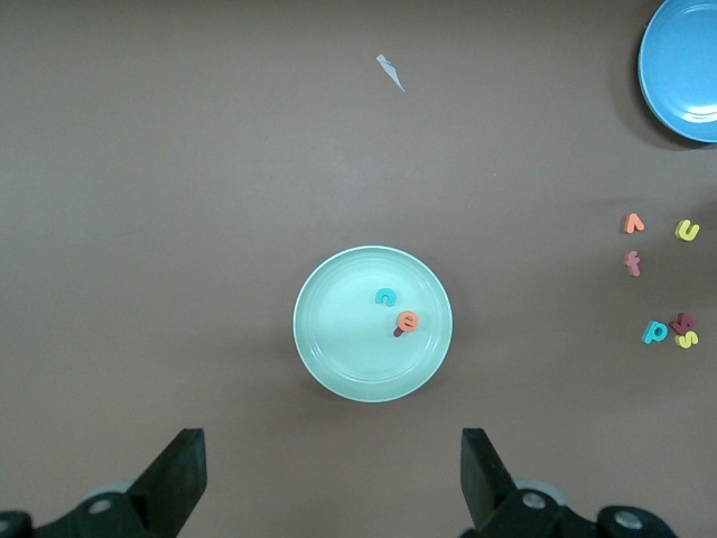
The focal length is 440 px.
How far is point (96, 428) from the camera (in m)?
0.569
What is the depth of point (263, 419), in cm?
57.2
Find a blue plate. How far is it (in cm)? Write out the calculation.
Position in the image: (350, 348)
Opposite edges: (294, 323), (452, 323)
Size in pixels = 452 - 294 = 158 px
True size ~ 19.7 cm
Depth = focal length * true size / size in pixels = 440 * 19.7 / 158 = 54.9 cm
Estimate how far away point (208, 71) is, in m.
0.536
